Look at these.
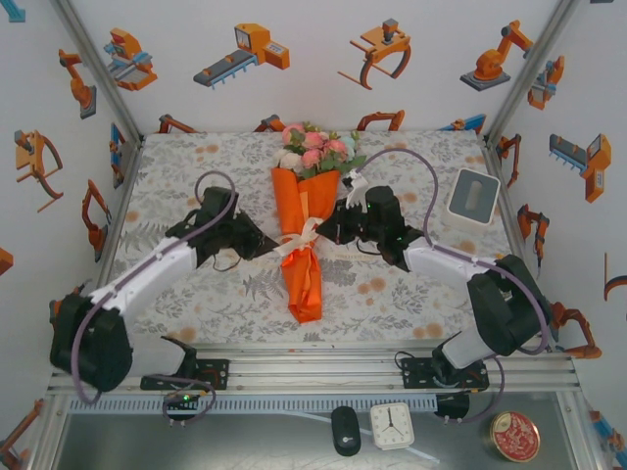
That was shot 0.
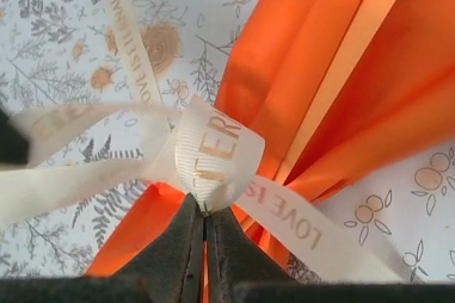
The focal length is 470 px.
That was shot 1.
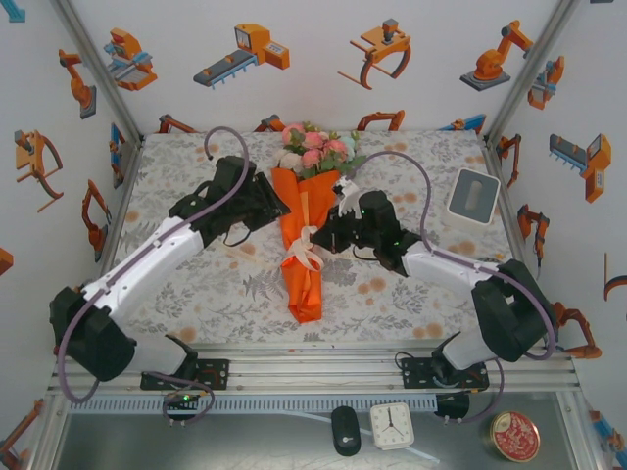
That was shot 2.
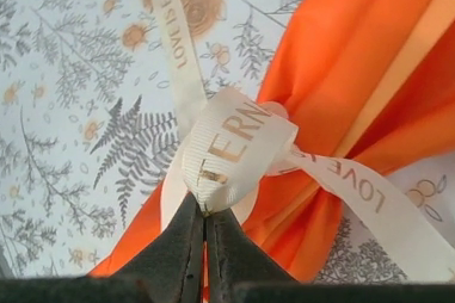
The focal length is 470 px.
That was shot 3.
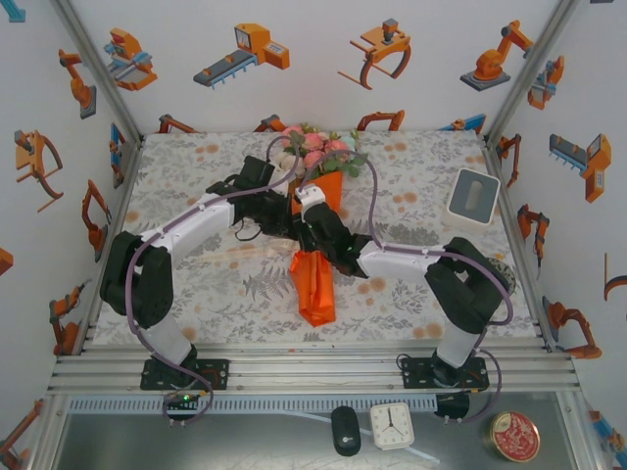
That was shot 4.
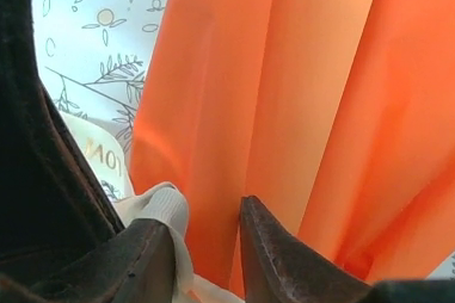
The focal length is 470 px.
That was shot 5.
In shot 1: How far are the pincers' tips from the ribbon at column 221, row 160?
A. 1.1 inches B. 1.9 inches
A
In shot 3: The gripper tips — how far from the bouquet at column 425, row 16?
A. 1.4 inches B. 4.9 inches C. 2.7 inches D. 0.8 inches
B
